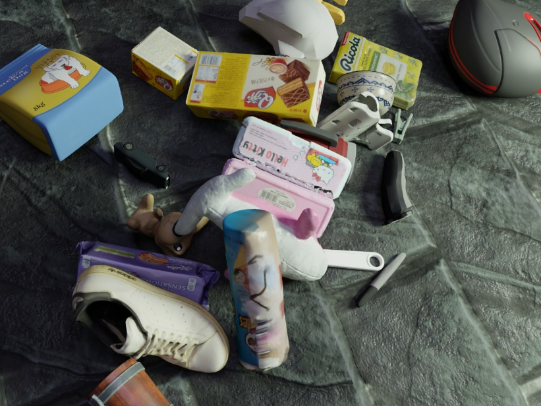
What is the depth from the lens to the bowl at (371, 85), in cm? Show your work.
Opposite edges: (337, 93), (394, 93)
True size across the view ~ 11.0 cm
Apparent size = 394 - 337 = 57 px
Focal length ~ 600 px
Depth = focal length * true size / apparent size = 600 * 11.0 / 57 = 115.8 cm
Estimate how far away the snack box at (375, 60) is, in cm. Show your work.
Opposite edges: (336, 55), (418, 85)
True size across the view ~ 17.9 cm
Apparent size = sqrt((418 - 336)**2 + (85 - 55)**2) = 87 px
Depth = focal length * true size / apparent size = 600 * 17.9 / 87 = 123.4 cm
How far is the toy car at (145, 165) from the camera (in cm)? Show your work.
Opposite edges: (113, 146), (170, 183)
True size across the view ~ 11.5 cm
Apparent size = sqrt((170 - 113)**2 + (183 - 146)**2) = 68 px
Depth = focal length * true size / apparent size = 600 * 11.5 / 68 = 101.5 cm
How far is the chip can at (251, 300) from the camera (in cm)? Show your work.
Opposite edges: (247, 209), (264, 370)
True size across the view ~ 23.0 cm
Apparent size = sqrt((264 - 247)**2 + (370 - 209)**2) = 162 px
Depth = focal length * true size / apparent size = 600 * 23.0 / 162 = 85.2 cm
